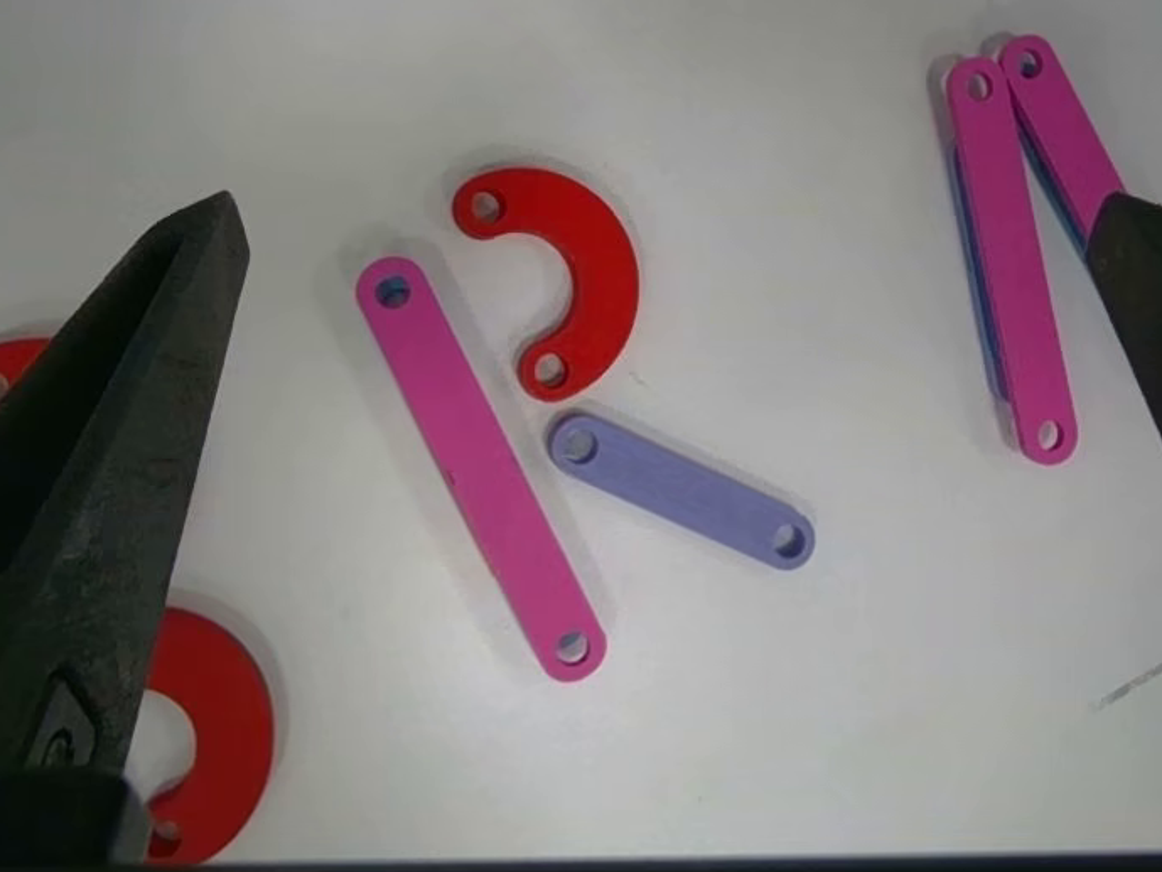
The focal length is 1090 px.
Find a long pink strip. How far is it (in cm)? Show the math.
Location: (987, 145)
Edges: (969, 59), (1049, 463)
Size in the image = √((1049 − 969)² + (463 − 59)²) = 412 px
Real size ≈ 13.1 cm
Distance from the camera = focal length × real size / size in the image = 1090 × 13.1 / 412 = 34.7 cm
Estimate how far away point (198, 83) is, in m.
0.301
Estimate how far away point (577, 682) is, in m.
0.318
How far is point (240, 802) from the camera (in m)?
0.290
